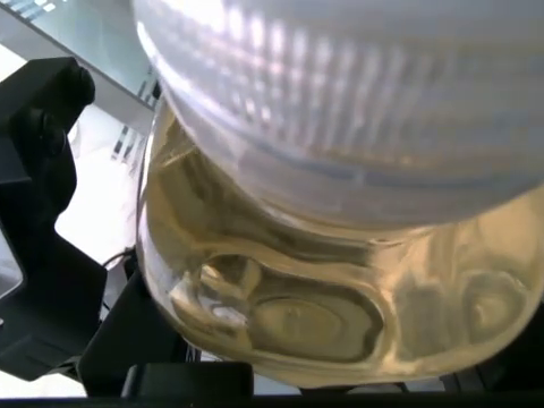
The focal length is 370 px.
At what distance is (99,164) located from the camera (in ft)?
4.43

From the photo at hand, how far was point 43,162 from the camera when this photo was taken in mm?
151

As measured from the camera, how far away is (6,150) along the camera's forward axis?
13.3 cm

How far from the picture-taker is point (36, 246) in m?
0.18

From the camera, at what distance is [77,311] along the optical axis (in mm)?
207

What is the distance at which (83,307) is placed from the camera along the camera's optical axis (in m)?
0.21

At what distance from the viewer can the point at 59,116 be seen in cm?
16.2

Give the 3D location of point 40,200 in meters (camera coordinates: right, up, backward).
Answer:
(-0.104, 0.002, -0.166)

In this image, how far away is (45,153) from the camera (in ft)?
0.50

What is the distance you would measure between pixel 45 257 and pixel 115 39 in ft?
4.98

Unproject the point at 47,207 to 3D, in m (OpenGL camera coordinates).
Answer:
(-0.103, -0.002, -0.170)

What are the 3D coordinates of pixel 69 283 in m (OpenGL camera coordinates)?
(-0.112, -0.044, -0.205)

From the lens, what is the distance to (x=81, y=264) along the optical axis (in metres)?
0.21
